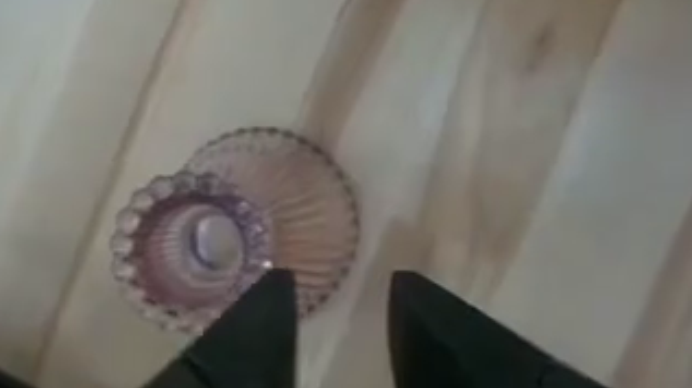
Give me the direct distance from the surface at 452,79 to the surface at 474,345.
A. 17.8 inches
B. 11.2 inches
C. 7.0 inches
C. 7.0 inches
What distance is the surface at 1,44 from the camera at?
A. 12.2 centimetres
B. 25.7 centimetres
B. 25.7 centimetres
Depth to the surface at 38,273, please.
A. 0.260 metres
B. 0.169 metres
A. 0.260 metres
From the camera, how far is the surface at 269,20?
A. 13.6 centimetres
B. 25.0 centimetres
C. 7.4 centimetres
B. 25.0 centimetres
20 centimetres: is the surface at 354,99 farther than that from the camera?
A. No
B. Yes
B. Yes
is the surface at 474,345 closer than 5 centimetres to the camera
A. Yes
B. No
B. No
